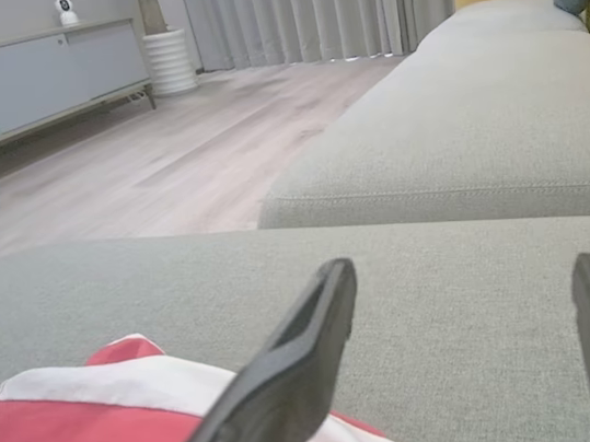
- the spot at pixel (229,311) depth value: 0.40 metres.
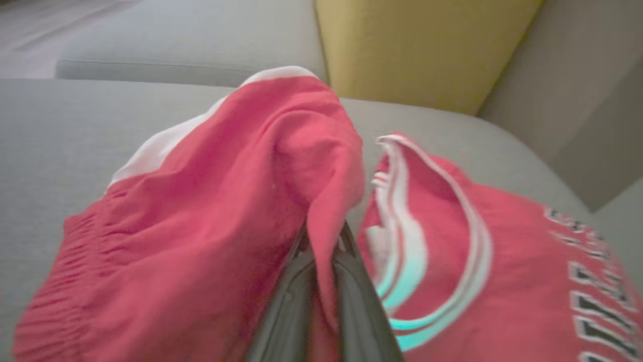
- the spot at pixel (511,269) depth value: 0.15 metres.
